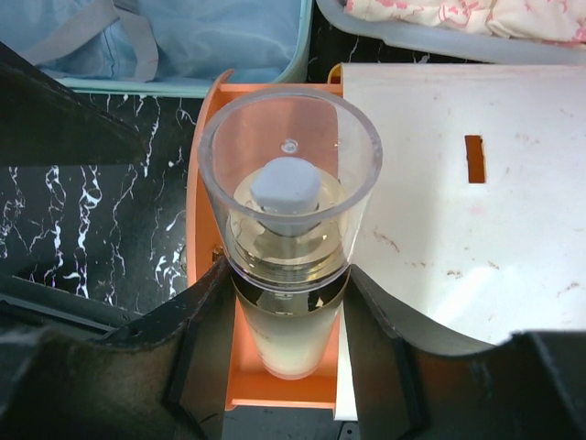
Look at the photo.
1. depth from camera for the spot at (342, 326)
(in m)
0.158 m or so.
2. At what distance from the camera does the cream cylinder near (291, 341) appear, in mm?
The camera is 135 mm from the cream cylinder near (291, 341).
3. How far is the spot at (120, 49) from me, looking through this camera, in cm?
The depth is 37.0 cm.
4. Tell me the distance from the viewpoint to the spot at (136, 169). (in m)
That's 0.420 m.
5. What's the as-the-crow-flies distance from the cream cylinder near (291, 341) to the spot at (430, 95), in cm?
Straight line: 12.6 cm.
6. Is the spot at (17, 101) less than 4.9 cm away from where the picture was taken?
no
